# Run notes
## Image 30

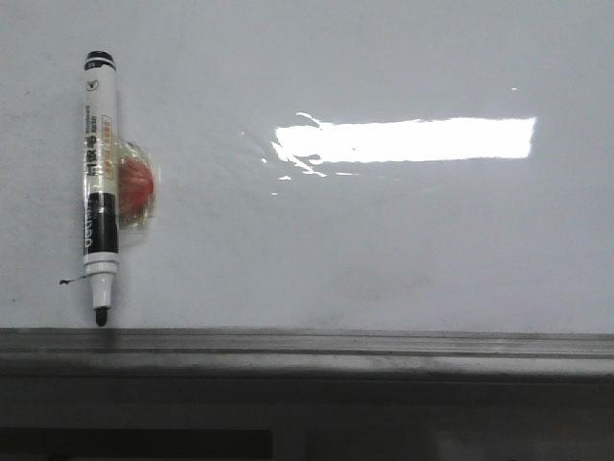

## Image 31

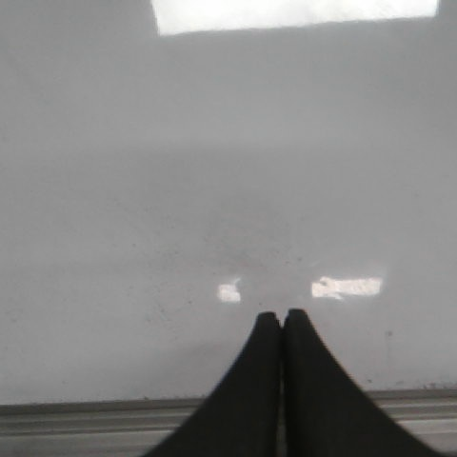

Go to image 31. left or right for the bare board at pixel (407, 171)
right
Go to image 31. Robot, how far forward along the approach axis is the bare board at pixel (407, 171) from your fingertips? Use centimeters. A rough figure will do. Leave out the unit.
4
